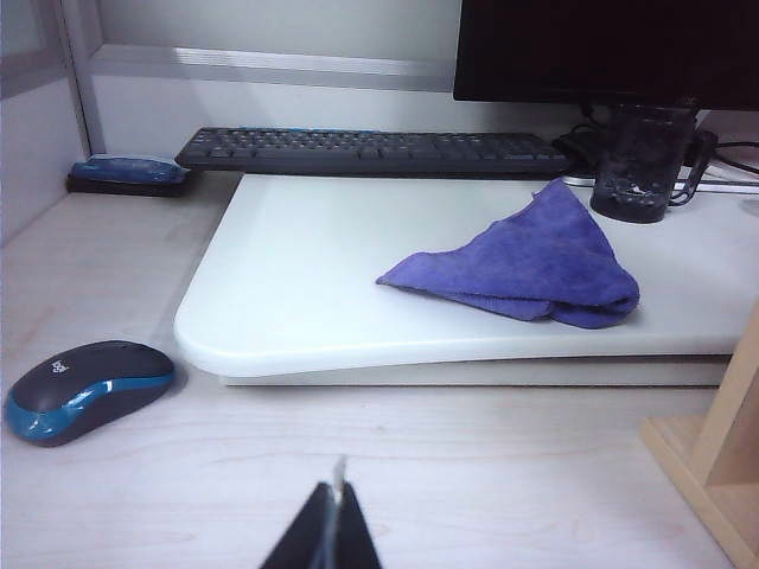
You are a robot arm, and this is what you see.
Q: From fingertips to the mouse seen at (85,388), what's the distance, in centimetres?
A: About 28.0 cm straight-line.
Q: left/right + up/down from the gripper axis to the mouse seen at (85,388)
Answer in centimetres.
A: The sideways and vertical offset from the gripper's axis to the mouse seen at (85,388) is 17.1 cm to the left and 12.7 cm down.
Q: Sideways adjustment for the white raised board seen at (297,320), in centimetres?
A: Estimate: 5.3 cm to the left.
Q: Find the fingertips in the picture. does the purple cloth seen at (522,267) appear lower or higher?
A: The purple cloth seen at (522,267) is higher in the picture.
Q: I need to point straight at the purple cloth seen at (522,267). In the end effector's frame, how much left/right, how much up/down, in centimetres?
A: Go 9.8 cm to the right and 8.8 cm down.
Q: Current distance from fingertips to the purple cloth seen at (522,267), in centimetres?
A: roughly 29.6 cm
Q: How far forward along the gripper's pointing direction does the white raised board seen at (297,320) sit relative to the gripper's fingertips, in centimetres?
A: 23.0 cm along the approach axis.
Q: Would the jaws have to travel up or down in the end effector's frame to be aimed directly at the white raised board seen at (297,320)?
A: It's down.
